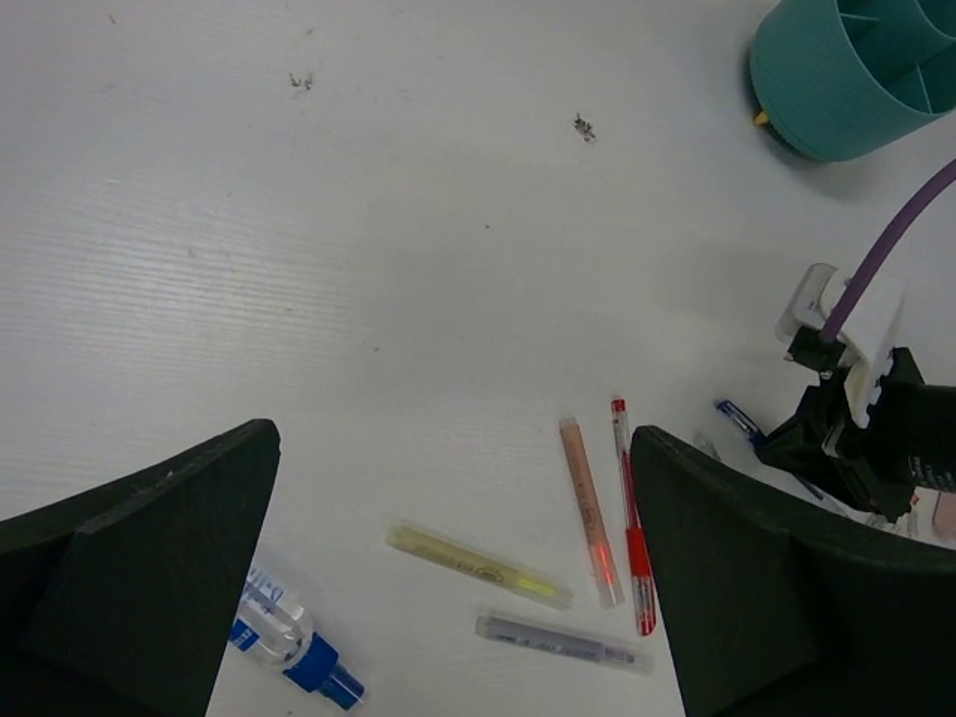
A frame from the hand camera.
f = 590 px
To make the red pen located at [643, 608] bump the yellow pen located at [407, 538] by a sideways shove, should the shove go leftward or rightward, as the camera sees it? -> leftward
Does the left side of the frame lie nearer to the teal container located at [852, 75] than the right side does? -> no
If this photo were rotated 90 degrees counterclockwise, would the yellow pen located at [407, 538] be above or below the red pen located at [643, 608]? -> below
To centre the teal container located at [852, 75], which direction would be counterproductive to pan, left or right? -> left
